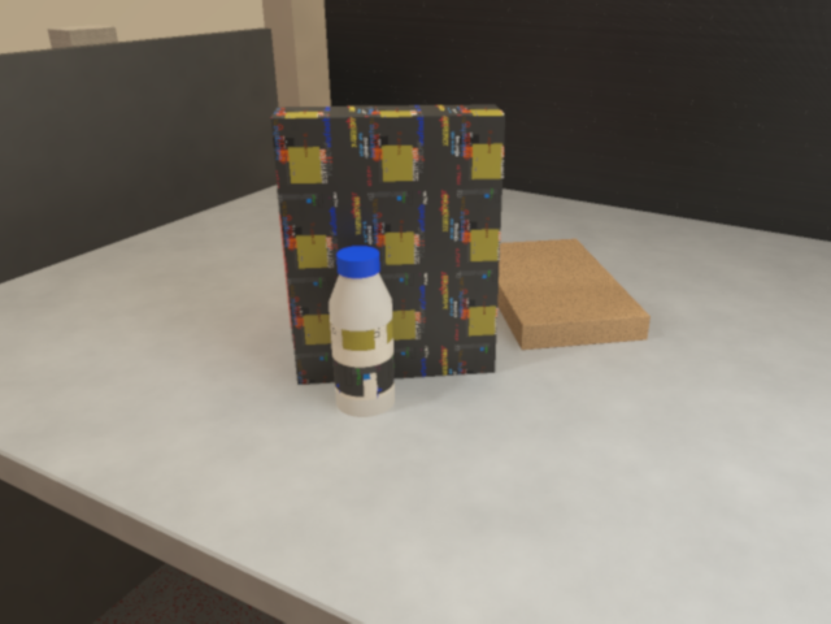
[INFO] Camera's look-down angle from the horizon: 26°
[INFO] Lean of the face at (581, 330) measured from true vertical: 0°
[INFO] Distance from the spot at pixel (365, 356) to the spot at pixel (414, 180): 133 mm
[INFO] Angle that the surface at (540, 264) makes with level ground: 0°
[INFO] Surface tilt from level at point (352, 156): 90°
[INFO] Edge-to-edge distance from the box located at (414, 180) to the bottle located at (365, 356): 6 mm
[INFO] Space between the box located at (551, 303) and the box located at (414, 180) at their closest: 30 mm
